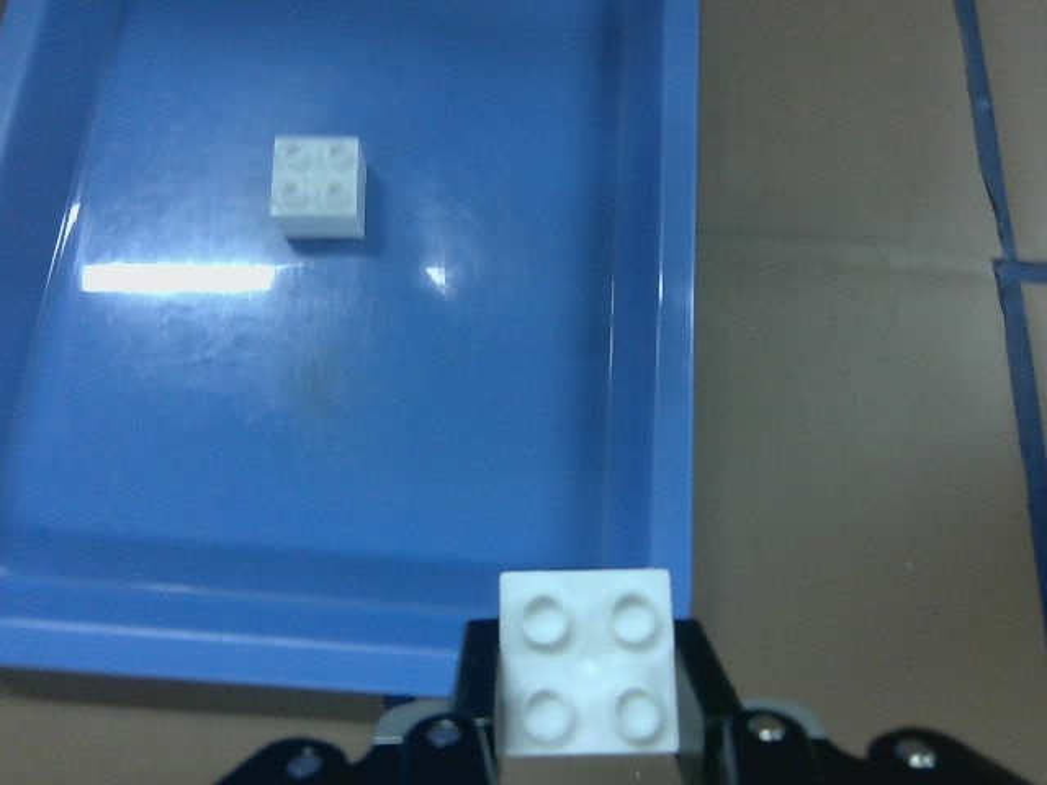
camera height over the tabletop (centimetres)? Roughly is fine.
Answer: 28 centimeters.
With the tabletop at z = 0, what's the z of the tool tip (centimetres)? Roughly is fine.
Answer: 11 centimeters.
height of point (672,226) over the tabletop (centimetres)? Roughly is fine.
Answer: 3 centimeters.
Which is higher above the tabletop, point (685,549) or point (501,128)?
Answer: Point (685,549).
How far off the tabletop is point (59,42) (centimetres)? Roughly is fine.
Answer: 2 centimeters.
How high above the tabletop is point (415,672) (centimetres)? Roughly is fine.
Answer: 3 centimeters.
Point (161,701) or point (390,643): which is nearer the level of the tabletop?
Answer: Point (161,701).
